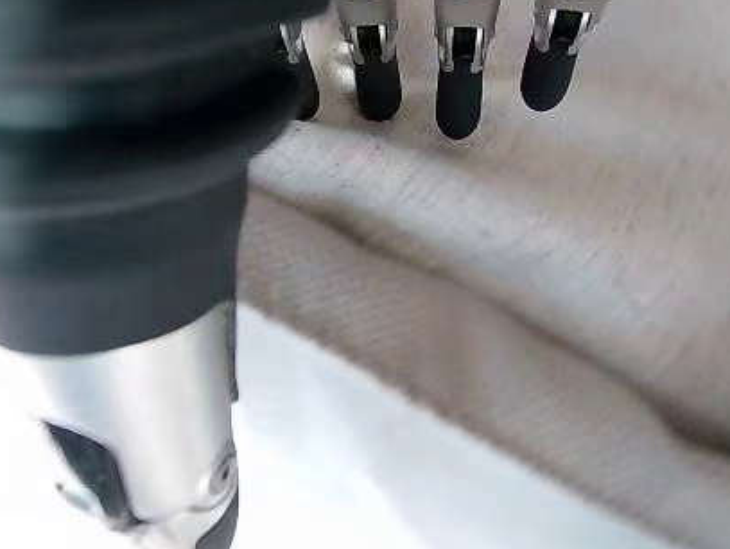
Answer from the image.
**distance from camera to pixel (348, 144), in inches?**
about 7.2 in

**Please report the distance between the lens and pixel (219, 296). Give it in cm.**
about 7.2 cm

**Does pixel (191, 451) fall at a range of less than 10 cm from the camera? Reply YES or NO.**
YES

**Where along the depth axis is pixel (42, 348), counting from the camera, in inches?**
about 2.6 in

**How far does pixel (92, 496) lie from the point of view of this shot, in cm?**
about 7.7 cm

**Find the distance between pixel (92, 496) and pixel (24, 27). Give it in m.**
about 0.059 m

